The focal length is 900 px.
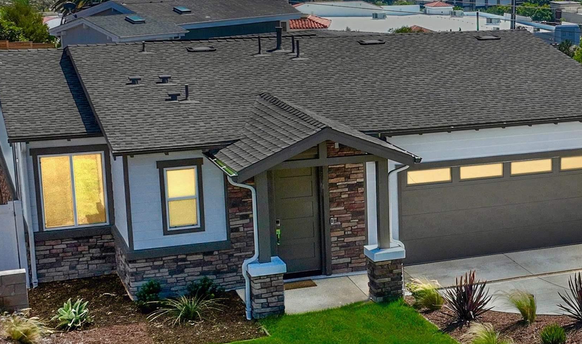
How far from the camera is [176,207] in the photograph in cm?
1662

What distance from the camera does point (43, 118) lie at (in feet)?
57.8

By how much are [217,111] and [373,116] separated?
312 cm

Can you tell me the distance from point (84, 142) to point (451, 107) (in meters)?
7.39

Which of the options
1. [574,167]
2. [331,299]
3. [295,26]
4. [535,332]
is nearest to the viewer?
[535,332]

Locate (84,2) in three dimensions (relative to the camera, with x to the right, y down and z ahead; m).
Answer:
(-13.77, -11.34, 60.22)

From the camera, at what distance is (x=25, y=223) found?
17153 millimetres

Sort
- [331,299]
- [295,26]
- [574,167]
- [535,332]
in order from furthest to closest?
[295,26] → [574,167] → [331,299] → [535,332]

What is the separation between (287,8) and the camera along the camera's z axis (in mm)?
42561

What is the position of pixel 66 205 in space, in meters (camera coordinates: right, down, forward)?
(-4.29, 0.63, 17.53)

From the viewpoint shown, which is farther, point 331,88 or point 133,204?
point 331,88

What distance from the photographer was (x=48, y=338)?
1451 cm

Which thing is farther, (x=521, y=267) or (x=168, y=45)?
(x=168, y=45)

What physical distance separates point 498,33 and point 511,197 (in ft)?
22.1

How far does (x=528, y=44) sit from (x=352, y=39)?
15.0 ft

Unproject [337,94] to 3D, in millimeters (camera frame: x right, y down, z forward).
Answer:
(999, -1649, 19128)

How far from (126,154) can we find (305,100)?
448 cm

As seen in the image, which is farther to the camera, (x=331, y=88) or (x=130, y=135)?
(x=331, y=88)

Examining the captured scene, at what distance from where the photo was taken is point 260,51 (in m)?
21.4

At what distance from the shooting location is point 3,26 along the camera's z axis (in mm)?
55878

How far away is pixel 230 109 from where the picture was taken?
707 inches

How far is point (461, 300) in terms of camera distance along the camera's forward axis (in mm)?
14503

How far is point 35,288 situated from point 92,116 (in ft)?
11.3
